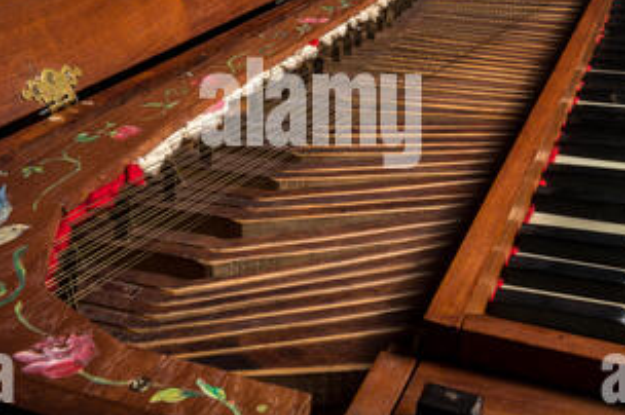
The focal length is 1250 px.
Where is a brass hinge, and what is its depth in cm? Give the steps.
Pixel: (54, 87)
Edge pixels: (21, 97), (81, 74)
Size in the image = sqrt((81 - 21)**2 + (97 - 74)**2) = 64 px
Physical size ~ 3.3 cm
Depth = focal length * physical size / size in the image = 1250 * 3.3 / 64 = 64.5 cm
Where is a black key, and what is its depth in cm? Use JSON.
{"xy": [568, 315], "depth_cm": 50.3}
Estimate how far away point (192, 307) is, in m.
0.542
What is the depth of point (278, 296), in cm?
54.7
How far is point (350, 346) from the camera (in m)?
0.515
